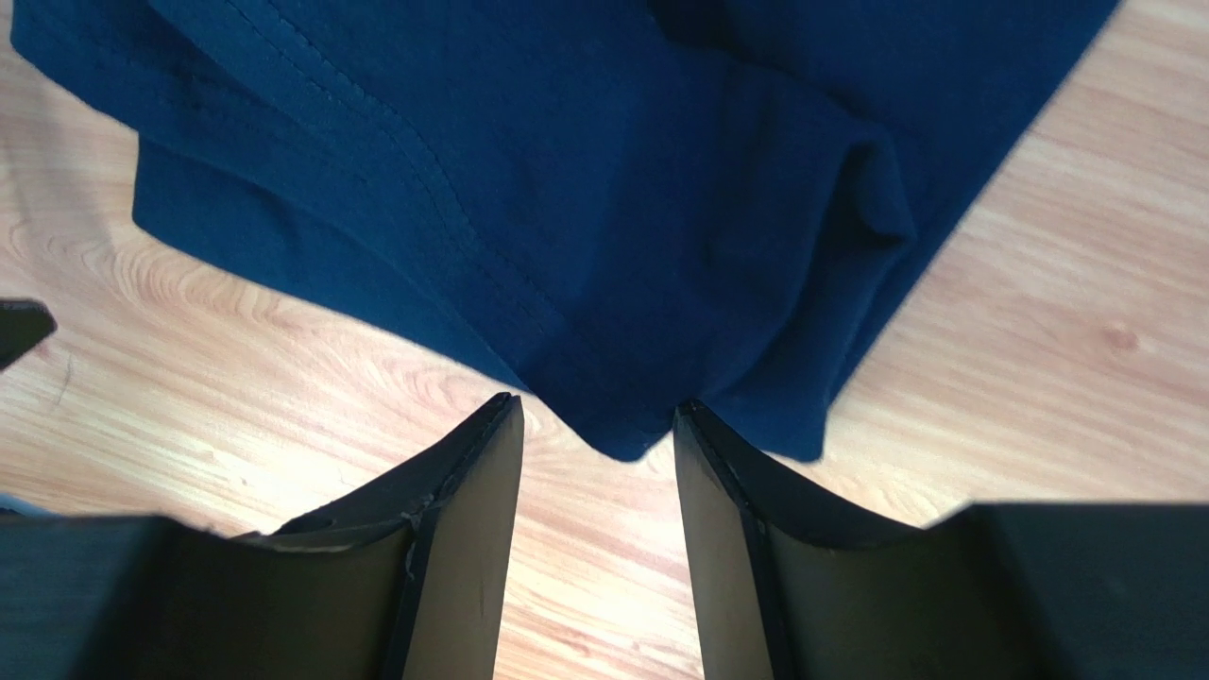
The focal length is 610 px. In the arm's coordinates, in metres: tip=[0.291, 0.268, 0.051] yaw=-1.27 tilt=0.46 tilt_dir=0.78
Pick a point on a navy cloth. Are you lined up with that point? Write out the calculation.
Navy cloth: at (631, 195)
Going straight down, the gripper lands at: (607, 376)
Gap right in the image: about 0.004 m
Gap up in the image: about 0.046 m
Image right, in the arm's axes = (cos(yaw), sin(yaw)) = (cos(-1.27), sin(-1.27)) = (0.296, -0.955)
Image up, in the arm's axes = (-sin(yaw), cos(yaw)) = (0.955, 0.296)
Move = gap right * image right + gap up * image up = 0.004 * (0.296, -0.955) + 0.046 * (0.955, 0.296) = (0.045, 0.010) m
Goal = tip + move = (0.291, 0.268) + (0.045, 0.010) = (0.336, 0.278) m
Distance to move = sqrt(0.045^2 + 0.010^2) = 0.046 m
Lined up (within 0.02 m)? 0.046 >= 0.02, so no
